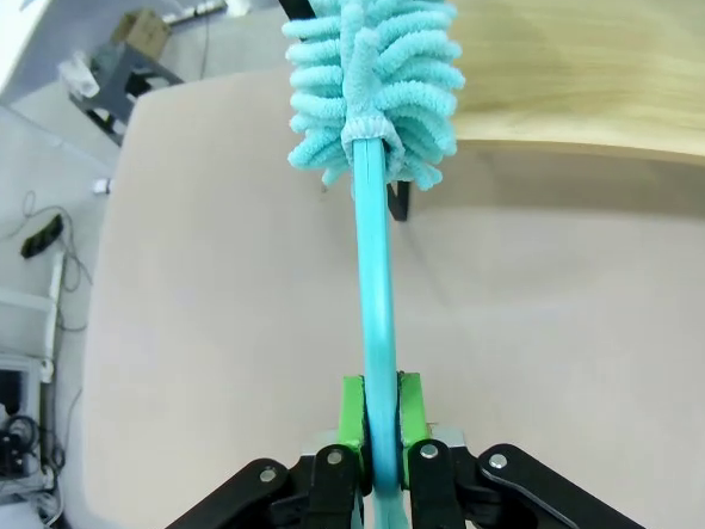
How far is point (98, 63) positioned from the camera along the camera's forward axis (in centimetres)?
139.2

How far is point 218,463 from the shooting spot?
41.6 cm

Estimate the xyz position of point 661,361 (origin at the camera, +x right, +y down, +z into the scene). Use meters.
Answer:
(0.290, 0.089, 0.327)

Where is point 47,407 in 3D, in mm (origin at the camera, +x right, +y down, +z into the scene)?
(-1353, 622, 1507)

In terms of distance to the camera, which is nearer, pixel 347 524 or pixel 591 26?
pixel 347 524

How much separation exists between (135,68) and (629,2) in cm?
175.0

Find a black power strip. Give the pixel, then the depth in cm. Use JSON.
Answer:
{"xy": [42, 235], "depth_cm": 176.7}

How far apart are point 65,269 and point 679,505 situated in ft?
7.100

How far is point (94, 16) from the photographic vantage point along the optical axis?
2253mm

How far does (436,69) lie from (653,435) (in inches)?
15.08

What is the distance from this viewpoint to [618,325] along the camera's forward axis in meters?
0.347

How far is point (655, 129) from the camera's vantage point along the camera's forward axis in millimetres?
223

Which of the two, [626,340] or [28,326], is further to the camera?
[28,326]

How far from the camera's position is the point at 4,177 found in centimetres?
204.8

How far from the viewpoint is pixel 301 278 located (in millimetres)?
435

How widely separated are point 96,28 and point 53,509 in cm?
281.7

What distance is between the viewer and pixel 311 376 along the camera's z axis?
0.411 metres

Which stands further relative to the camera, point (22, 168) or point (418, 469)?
point (22, 168)
